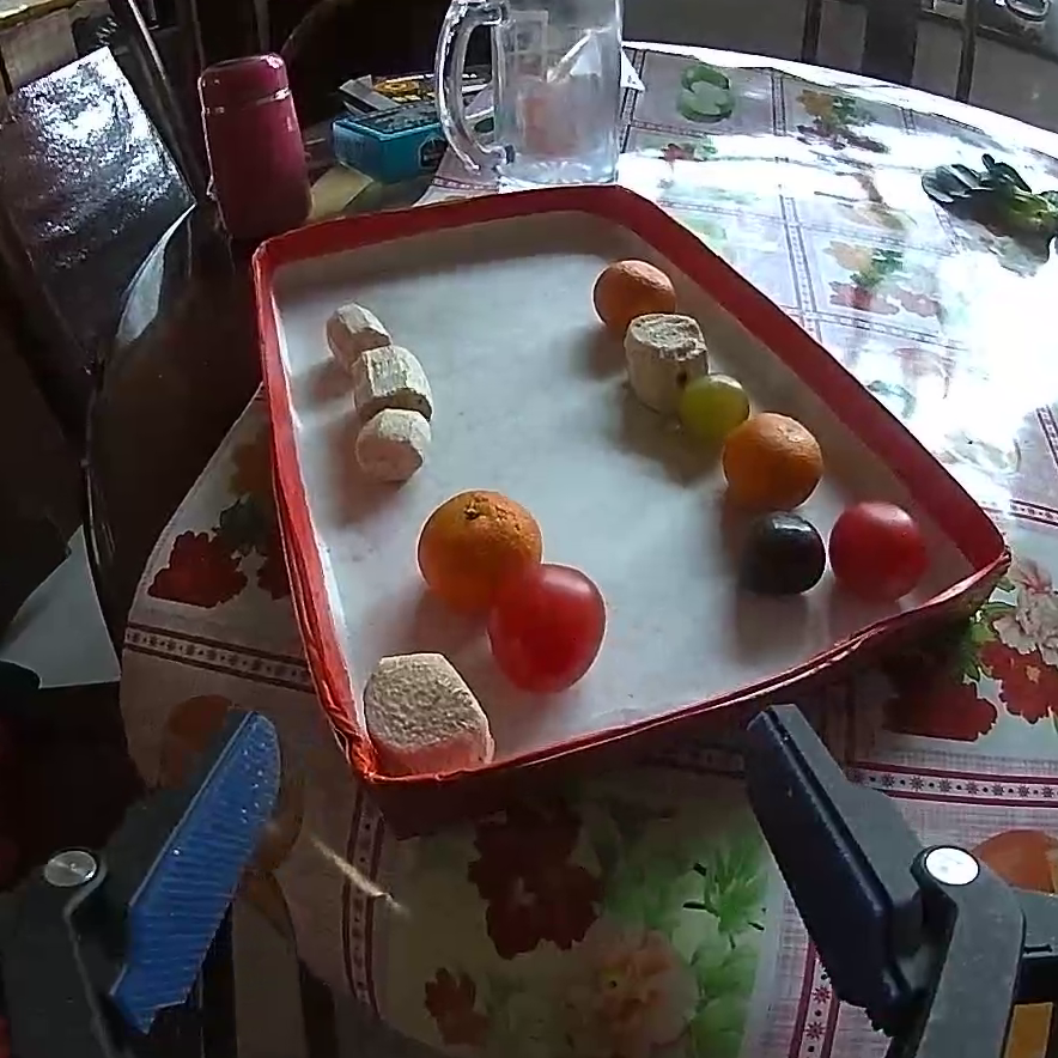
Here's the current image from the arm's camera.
(1) Which side of the green grape at (715, 406) is the inner side, facing the tomato at (548, 618), in the image, right or left?
Solution: left
(2) Between the claim that the green grape at (715, 406) is further left than the tomato at (548, 618) and the claim that the tomato at (548, 618) is further left than the green grape at (715, 406), which is correct, the second claim or the first claim?
Solution: the second claim
(3) If you slide a sheet of paper up over the printed photo from its bottom edge, which of the green grape at (715, 406) or the tomato at (548, 618) gets hidden first?
Solution: the tomato
(4) With pixel rows counted downward from the top edge, which has the larger row number, the tomato at (548, 618) or the green grape at (715, 406)?
Solution: the tomato
